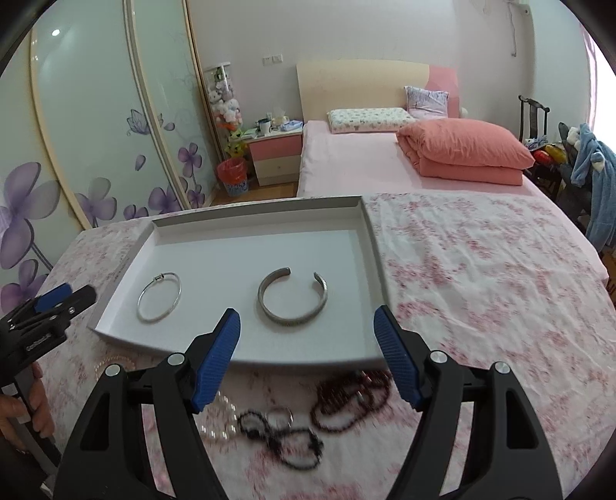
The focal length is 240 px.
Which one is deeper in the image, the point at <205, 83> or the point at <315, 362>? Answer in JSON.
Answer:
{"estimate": "point at <205, 83>"}
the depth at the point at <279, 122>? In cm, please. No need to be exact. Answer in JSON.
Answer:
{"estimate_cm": 188}
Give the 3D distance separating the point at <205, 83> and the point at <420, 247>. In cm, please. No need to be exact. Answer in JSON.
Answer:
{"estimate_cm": 231}
